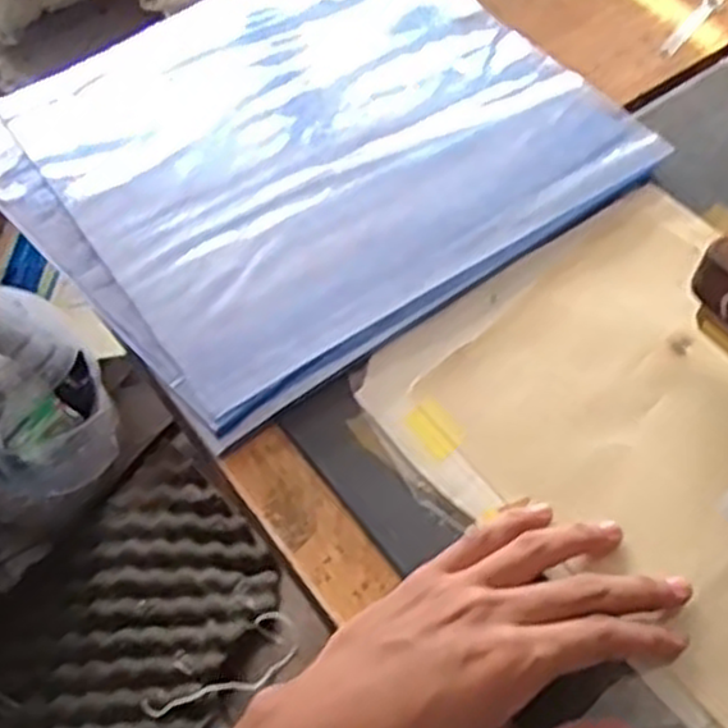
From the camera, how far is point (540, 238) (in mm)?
513

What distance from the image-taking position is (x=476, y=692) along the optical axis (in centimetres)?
35.1

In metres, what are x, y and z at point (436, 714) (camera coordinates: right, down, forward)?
(0.027, 0.130, 0.351)

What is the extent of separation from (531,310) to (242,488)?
0.18 metres

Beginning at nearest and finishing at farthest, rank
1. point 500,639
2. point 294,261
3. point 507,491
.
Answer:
point 500,639 → point 507,491 → point 294,261

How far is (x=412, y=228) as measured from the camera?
0.51 meters

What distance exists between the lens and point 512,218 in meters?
0.51

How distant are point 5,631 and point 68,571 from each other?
111 mm

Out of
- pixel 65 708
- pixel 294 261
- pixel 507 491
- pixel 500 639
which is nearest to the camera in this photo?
pixel 500 639

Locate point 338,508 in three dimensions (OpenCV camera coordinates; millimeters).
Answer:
(-12, 67, 440)

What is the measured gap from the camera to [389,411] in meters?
0.46

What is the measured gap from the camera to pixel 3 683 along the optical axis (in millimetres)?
1245

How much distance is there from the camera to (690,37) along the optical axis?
627 millimetres

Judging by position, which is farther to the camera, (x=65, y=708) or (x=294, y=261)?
(x=65, y=708)

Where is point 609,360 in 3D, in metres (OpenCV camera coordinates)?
(0.126, -0.002, 0.475)

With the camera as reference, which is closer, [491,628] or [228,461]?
[491,628]

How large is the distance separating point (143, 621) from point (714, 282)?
101.3 cm

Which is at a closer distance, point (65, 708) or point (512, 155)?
point (512, 155)

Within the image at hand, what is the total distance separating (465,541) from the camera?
0.41 metres

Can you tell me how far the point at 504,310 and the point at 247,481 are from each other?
0.532ft

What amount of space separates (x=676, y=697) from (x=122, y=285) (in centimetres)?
33.2

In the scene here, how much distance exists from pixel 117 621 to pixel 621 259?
0.96m

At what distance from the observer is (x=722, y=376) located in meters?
0.47
